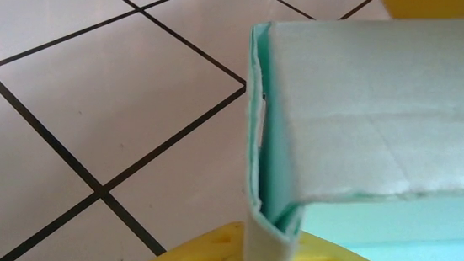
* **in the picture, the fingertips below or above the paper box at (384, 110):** below
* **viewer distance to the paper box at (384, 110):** 2.3 inches
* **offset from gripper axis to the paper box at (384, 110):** right: 0.9 inches; up: 1.9 inches
